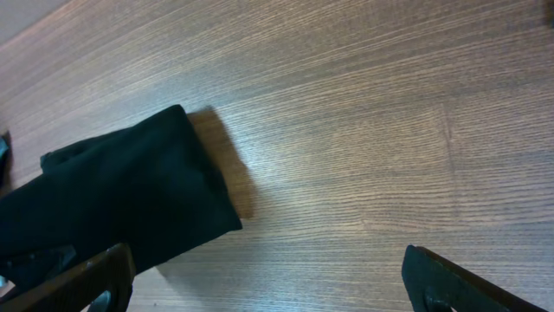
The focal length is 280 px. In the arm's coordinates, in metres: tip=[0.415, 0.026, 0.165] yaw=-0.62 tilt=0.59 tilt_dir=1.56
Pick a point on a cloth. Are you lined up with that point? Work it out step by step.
Cloth: at (130, 189)
Going straight down, the gripper lands at: (343, 200)
Error right in the image ~ -0.199 m
Error up in the image ~ 0.009 m
Image right, in the arm's axes = (cos(yaw), sin(yaw)) = (cos(-0.62), sin(-0.62)) = (0.814, -0.581)
Image up, in the arm's axes = (-sin(yaw), cos(yaw)) = (0.581, 0.814)
Move = error right * image right + error up * image up = -0.199 * (0.814, -0.581) + 0.009 * (0.581, 0.814) = (-0.157, 0.123) m
Goal = tip + move = (0.415, 0.026) + (-0.157, 0.123) = (0.258, 0.149) m
Length of the move = sqrt((-0.157)**2 + 0.123**2) = 0.199 m
Lined up (within 0.02 m)? 0.199 >= 0.02, so no
